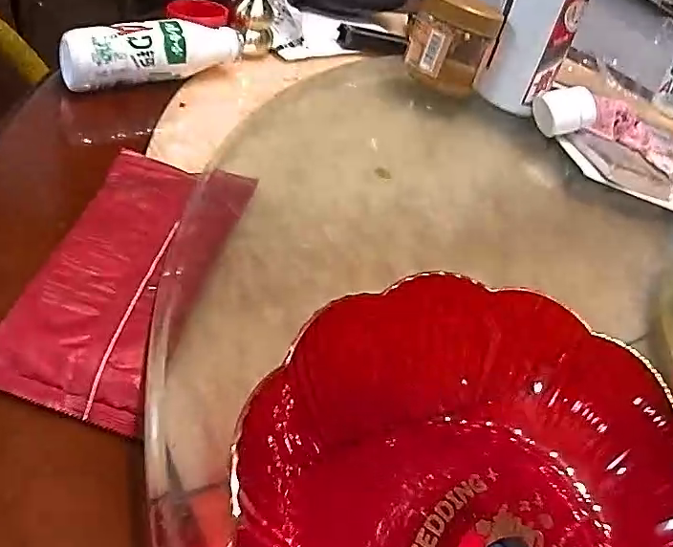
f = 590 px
true distance the surface at (x=405, y=108) to the surface at (x=354, y=52) (cm): 11.5
point-to-point distance the surface at (x=18, y=249)–the surface at (x=158, y=507) (cm): 16.7
closer: the surface at (x=158, y=507) or the surface at (x=405, y=108): surface at (x=158, y=507)
depth margin the surface at (x=354, y=52) over the surface at (x=565, y=127) (cm): 8.2
sensor-to-surface at (x=4, y=416) distance (cm): 21.1
camera range to the surface at (x=313, y=130) (cm): 43.3
estimated depth of the surface at (x=18, y=249) (cm): 28.1
